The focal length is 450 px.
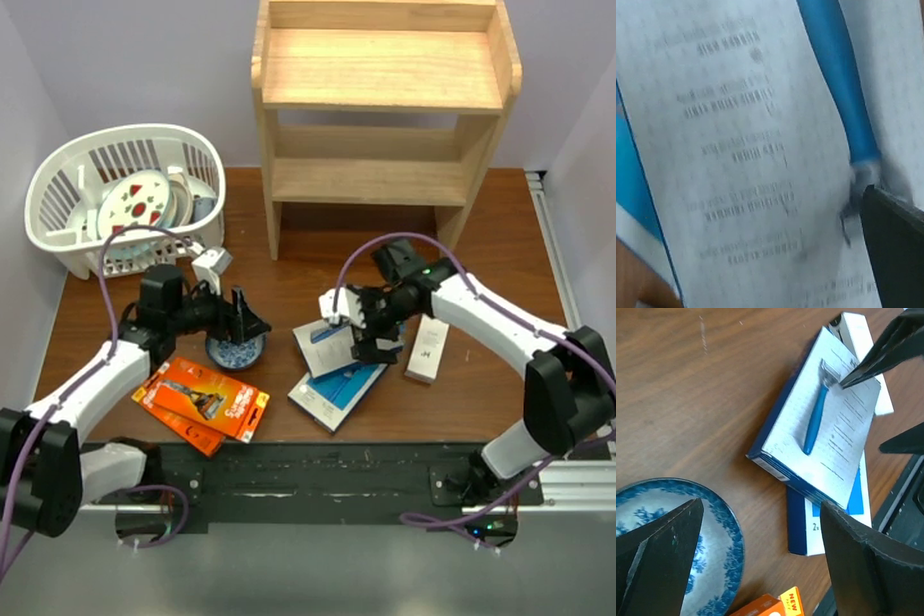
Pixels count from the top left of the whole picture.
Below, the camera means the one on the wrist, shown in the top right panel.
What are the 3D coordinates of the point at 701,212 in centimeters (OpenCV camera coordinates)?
(-2.6, 2.2, 16.5)

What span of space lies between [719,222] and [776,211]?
2.2cm

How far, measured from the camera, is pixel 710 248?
0.17 meters

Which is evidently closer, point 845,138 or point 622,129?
point 845,138

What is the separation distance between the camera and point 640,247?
20.2cm

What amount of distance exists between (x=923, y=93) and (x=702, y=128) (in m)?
0.08

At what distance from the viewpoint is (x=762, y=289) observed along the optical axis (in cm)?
17.7

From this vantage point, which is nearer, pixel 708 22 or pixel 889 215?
pixel 889 215

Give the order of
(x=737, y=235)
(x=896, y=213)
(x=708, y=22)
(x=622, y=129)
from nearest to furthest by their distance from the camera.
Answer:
1. (x=896, y=213)
2. (x=708, y=22)
3. (x=737, y=235)
4. (x=622, y=129)

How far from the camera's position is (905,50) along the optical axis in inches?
6.41

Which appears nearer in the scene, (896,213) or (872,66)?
(896,213)

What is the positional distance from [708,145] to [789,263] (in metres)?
0.06

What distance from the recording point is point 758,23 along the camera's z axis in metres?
0.15

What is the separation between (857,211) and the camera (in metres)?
0.17

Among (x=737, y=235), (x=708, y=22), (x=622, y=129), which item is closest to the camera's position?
(x=708, y=22)

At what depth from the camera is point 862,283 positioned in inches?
7.27

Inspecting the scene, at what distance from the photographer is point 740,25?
5.91 inches

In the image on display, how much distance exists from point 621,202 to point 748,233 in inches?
2.58

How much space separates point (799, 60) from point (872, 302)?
104 mm

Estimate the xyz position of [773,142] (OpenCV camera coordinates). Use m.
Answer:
(0.001, -0.004, 0.162)

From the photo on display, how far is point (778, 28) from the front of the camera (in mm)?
152

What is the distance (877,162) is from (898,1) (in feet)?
0.19

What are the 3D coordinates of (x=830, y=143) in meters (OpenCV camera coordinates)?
(0.022, -0.004, 0.166)
